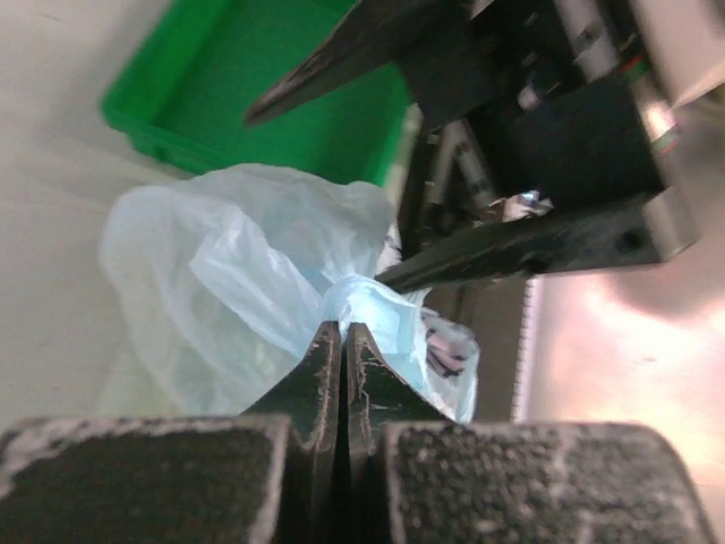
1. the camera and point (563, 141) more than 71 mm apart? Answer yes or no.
yes
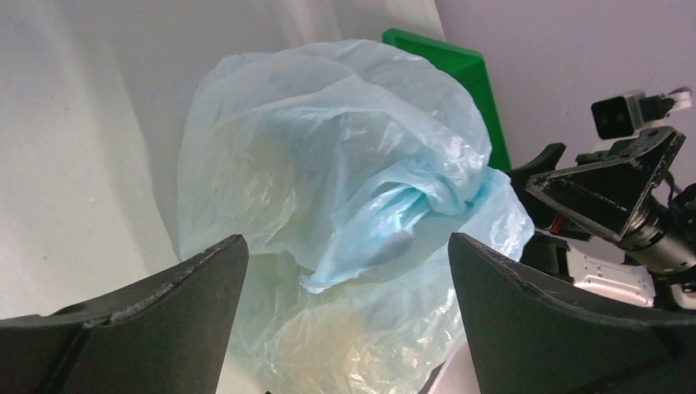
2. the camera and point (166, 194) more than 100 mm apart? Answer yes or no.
yes
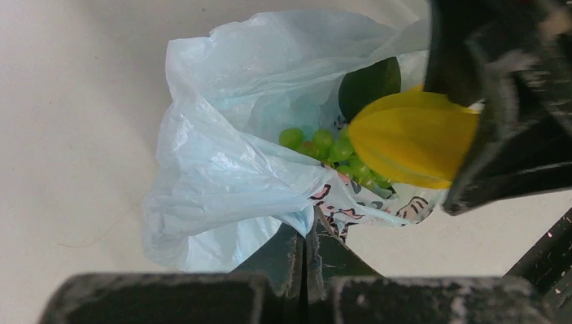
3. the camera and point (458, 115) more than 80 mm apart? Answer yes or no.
yes
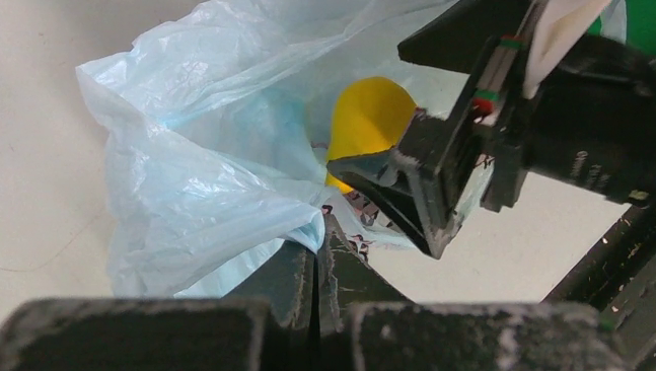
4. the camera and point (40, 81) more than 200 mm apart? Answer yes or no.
yes
